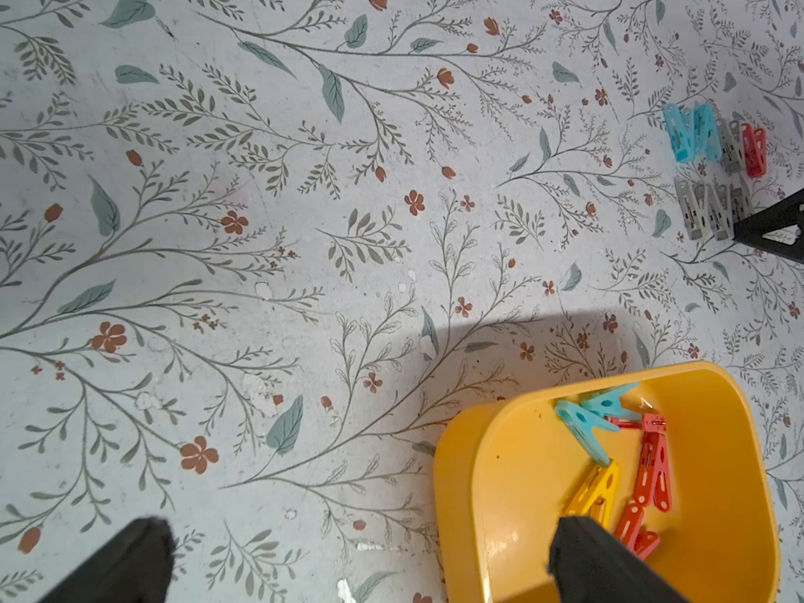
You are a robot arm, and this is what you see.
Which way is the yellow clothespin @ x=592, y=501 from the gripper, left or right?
Right for the yellow clothespin @ x=592, y=501.

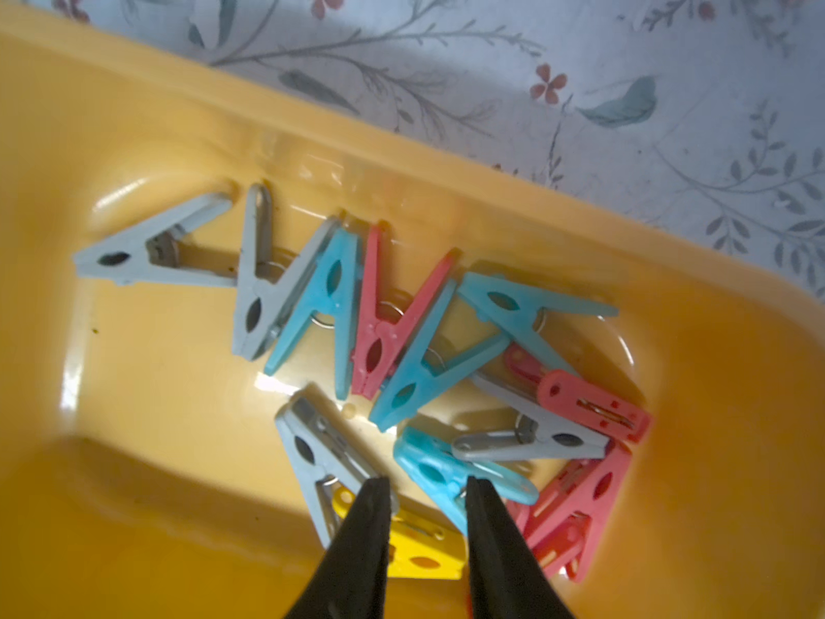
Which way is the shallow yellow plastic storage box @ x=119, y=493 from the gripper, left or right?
Left for the shallow yellow plastic storage box @ x=119, y=493.

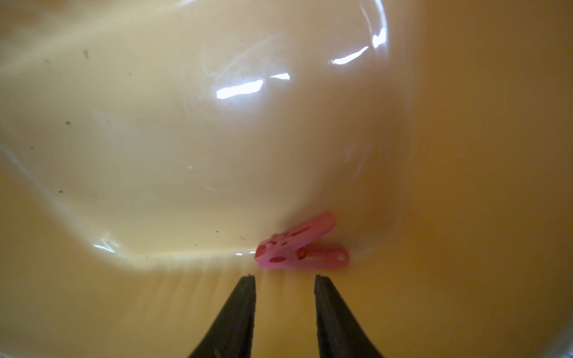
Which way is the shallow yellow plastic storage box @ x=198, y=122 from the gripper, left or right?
Left for the shallow yellow plastic storage box @ x=198, y=122.

